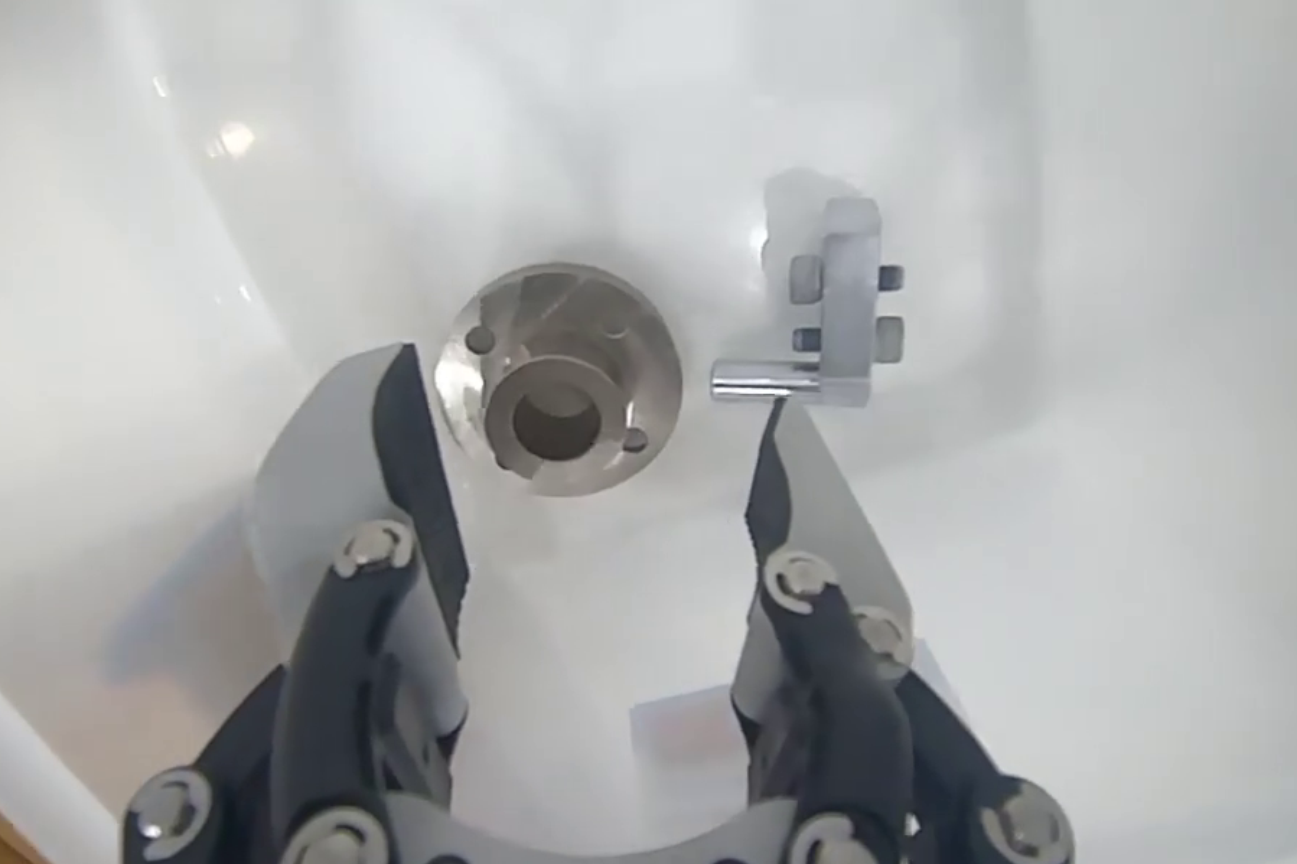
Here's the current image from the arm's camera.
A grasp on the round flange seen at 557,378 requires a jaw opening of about 5.4 centimeters.
